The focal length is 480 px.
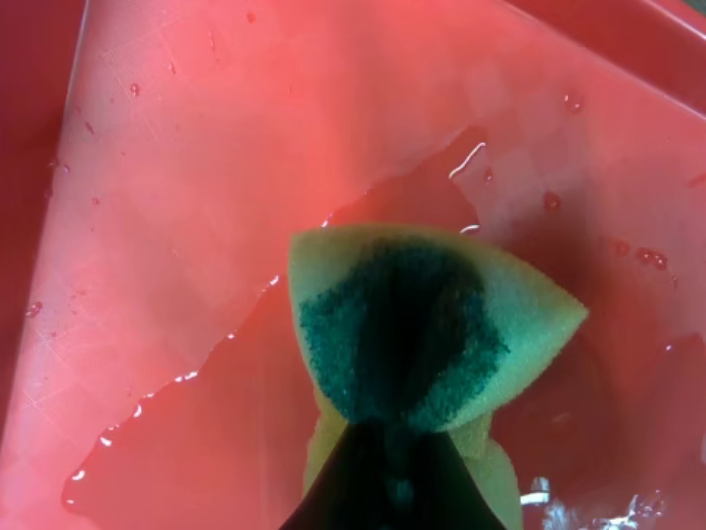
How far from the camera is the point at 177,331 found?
0.439 feet

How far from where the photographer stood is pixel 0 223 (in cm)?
11.3

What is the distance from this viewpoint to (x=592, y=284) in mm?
153

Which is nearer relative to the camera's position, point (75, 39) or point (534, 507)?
point (75, 39)

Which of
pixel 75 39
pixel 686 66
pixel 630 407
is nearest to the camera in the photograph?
pixel 75 39

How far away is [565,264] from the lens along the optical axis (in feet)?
0.489

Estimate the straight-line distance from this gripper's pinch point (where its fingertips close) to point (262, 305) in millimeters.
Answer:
57

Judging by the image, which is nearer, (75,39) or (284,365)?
(75,39)

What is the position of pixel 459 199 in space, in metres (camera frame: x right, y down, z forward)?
(0.031, -0.019, 0.136)

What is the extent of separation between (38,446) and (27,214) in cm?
6.5

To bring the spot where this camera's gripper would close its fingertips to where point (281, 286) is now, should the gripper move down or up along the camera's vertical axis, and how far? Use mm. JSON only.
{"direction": "up", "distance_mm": 28}

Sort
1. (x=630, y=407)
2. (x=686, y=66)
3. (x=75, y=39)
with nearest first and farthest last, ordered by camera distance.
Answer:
(x=75, y=39), (x=686, y=66), (x=630, y=407)

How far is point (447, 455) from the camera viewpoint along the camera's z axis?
0.240 feet

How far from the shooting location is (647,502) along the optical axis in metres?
0.193

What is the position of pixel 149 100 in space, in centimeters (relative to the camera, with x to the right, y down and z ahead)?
(-4.7, -3.8, 11.5)

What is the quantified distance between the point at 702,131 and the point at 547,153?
0.057m

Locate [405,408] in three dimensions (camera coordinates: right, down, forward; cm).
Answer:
(0.9, 2.4, 8.0)

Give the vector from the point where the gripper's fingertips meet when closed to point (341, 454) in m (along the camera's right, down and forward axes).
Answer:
(-0.010, -0.005, -0.021)

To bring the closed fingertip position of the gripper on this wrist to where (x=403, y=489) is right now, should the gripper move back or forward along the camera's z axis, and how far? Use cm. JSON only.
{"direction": "back", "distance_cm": 2.8}

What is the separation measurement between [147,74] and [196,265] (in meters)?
0.047

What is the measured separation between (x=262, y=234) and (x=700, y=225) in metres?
0.147

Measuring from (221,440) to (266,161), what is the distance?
84 mm

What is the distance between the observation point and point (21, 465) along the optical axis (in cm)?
13.8

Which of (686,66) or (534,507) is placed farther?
(534,507)

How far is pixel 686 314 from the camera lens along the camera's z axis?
0.542ft

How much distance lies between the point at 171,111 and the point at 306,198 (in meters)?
0.038

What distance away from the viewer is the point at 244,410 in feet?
0.475
